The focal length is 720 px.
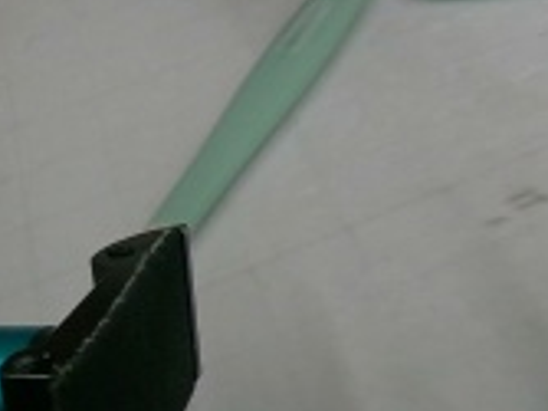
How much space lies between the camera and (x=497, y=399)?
0.130 m

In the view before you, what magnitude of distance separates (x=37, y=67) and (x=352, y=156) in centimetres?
11.0

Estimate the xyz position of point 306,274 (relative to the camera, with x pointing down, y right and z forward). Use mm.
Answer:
(15, 8, 159)

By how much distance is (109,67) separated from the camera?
0.734ft

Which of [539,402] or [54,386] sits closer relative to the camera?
[54,386]

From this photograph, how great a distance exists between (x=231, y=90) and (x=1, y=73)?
0.255ft

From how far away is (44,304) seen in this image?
171mm

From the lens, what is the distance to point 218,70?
0.212 m

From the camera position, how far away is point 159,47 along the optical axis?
225mm

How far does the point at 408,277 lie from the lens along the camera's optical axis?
0.498ft

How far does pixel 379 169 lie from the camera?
173 millimetres

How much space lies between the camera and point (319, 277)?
15.7 centimetres

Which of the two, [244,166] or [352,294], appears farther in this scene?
[244,166]

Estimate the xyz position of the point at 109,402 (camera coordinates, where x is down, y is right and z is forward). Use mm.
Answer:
(21, -17, 78)

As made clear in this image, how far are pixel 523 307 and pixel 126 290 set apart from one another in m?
0.088

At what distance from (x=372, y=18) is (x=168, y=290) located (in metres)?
0.138

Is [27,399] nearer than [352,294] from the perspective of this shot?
Yes
